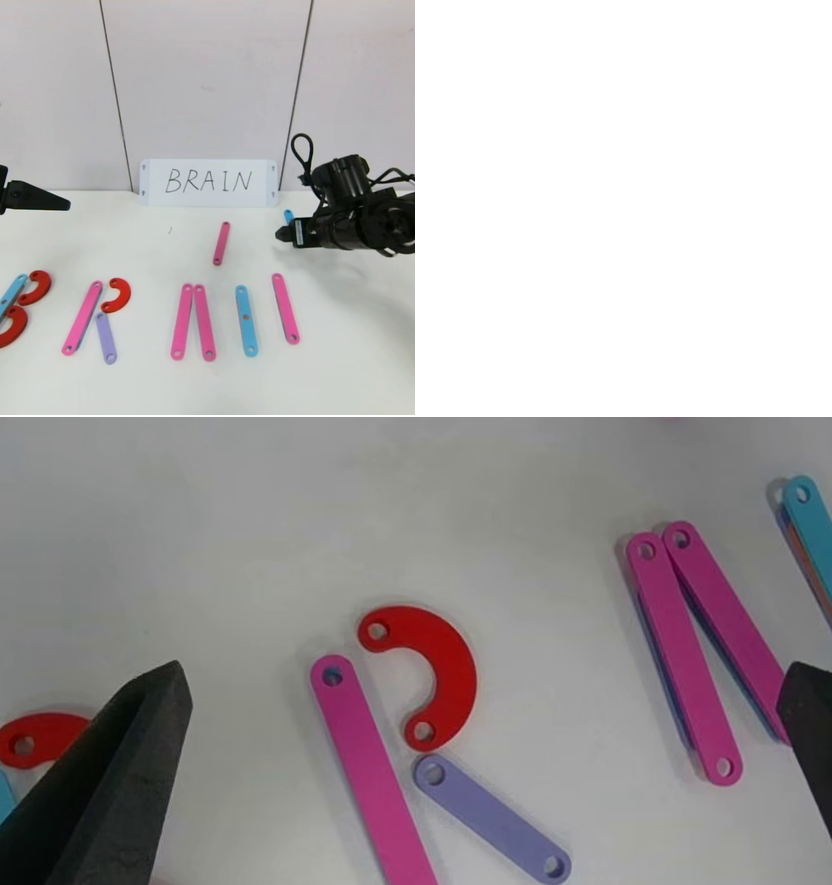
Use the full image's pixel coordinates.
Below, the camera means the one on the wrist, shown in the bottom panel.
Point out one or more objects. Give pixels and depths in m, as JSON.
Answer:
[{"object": "purple strip", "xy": [493, 822], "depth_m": 0.344}]

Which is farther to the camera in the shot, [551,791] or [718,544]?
[718,544]

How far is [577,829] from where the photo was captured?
35.6 cm

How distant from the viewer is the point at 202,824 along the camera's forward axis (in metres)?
0.327

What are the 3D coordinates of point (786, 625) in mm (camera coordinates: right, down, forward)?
(194, -13, 395)

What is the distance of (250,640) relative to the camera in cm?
34.5

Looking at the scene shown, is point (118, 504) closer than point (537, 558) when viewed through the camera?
Yes

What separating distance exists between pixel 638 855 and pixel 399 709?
0.445 ft

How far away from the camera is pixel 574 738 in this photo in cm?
36.4

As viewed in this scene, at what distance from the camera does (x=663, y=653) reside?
36.9 cm

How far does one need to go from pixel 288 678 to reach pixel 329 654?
0.93 inches

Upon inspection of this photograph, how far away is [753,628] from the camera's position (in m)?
0.378

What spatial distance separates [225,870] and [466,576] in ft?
0.571

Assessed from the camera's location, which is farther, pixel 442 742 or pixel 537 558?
pixel 537 558

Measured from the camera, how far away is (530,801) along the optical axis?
1.163 feet

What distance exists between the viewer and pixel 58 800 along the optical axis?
0.092m

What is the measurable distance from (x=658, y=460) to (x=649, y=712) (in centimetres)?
13.1

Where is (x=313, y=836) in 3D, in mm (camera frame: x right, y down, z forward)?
(-46, 83, 334)
